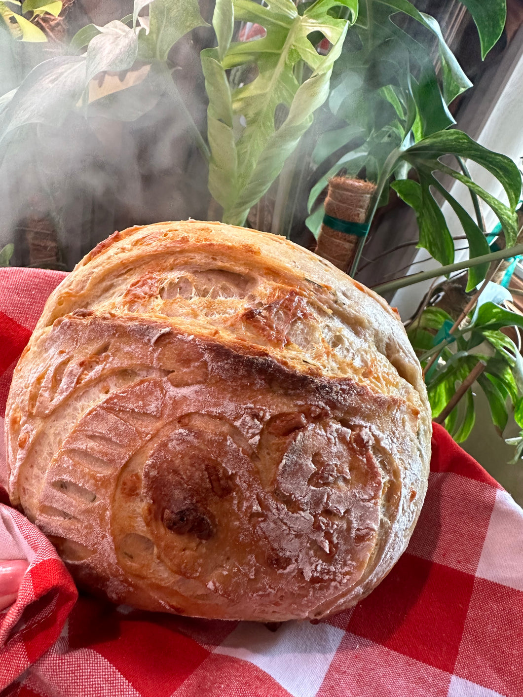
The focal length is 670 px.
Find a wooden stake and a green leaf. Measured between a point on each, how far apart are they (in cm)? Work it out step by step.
Wooden stake: at (462, 390), depth: about 66.9 cm
Green leaf: at (471, 238), depth: about 58.1 cm
Gap in the image plane: about 13.8 cm
Depth gap = 66.9 - 58.1 = 8.8 cm
Distance = sqrt(gap in the image plane^2 + depth gap^2) = sqrt(13.8^2 + 8.8^2) = 16.4 cm
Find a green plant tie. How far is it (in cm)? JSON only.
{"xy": [438, 340], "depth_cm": 68.8}
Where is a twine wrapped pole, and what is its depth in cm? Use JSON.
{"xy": [344, 220], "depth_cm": 64.0}
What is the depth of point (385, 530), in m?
0.385
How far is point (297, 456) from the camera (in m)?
0.365
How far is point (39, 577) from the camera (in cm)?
35.2
